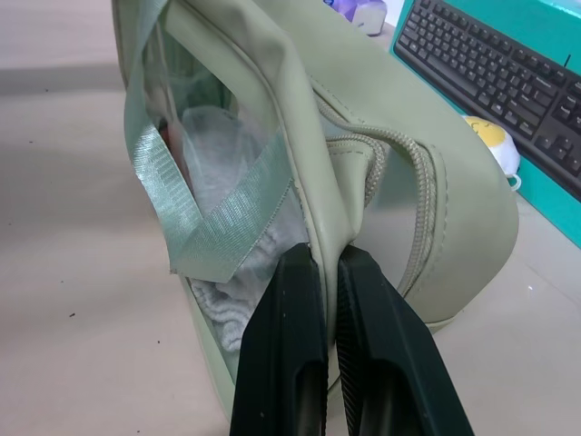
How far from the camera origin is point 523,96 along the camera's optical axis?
0.36m

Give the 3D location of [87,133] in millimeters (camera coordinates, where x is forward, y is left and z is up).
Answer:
(319, 177, 75)

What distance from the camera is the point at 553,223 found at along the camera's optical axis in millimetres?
344

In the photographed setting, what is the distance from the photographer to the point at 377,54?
13.6 cm

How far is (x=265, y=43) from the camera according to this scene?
10.6 centimetres

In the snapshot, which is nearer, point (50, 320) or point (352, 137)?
point (352, 137)

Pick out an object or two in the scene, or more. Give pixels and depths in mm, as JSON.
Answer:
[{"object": "fabric strap", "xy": [213, 227], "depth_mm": 131}]

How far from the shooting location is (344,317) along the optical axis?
7.4 centimetres

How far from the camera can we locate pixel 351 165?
3.72 inches

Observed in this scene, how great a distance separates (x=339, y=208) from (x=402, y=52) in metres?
0.51

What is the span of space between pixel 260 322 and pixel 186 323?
162 mm

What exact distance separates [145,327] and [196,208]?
0.08m

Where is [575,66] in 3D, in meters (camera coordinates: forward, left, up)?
(0.315, -0.258, 0.134)

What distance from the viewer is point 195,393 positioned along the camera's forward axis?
0.623 ft

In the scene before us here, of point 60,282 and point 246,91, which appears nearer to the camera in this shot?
point 246,91

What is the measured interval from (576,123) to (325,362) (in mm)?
376

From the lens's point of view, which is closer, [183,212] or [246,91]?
[246,91]

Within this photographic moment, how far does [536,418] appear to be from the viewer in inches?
8.36
